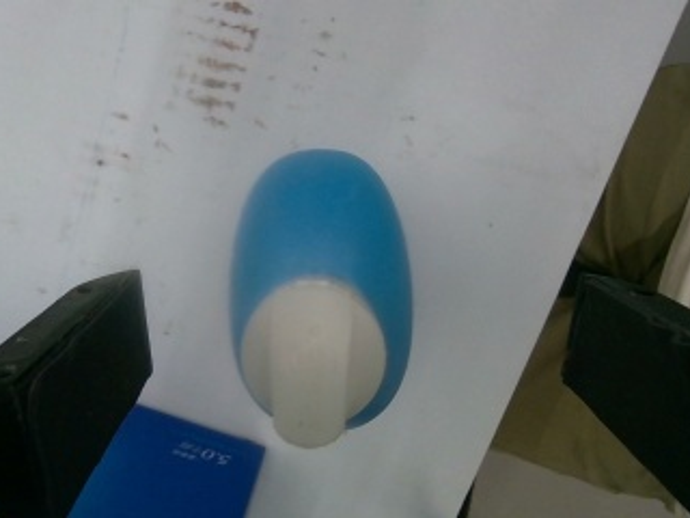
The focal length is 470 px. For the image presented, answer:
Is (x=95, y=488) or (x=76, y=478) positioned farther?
(x=95, y=488)

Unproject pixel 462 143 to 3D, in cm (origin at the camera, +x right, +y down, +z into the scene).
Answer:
(6.9, -6.8, 28.2)

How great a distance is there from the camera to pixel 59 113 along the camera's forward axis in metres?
0.277

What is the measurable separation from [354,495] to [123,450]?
6.01 inches

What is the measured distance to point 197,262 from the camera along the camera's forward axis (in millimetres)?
290

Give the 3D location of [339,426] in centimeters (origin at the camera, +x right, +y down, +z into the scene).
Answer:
(-0.1, 3.4, 9.6)

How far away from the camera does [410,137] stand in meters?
0.281

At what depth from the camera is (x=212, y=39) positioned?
0.892ft

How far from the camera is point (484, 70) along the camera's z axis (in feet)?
0.907

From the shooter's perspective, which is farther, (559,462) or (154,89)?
(559,462)

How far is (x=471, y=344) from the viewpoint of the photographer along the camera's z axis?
0.300 metres

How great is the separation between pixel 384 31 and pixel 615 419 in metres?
0.247

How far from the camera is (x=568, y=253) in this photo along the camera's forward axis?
0.960ft

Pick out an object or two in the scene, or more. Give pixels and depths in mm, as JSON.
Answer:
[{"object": "bottle", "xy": [326, 249], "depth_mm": 119}]

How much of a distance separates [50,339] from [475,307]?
0.262 m

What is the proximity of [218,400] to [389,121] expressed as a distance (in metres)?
0.207

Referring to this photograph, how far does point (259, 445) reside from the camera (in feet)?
1.008
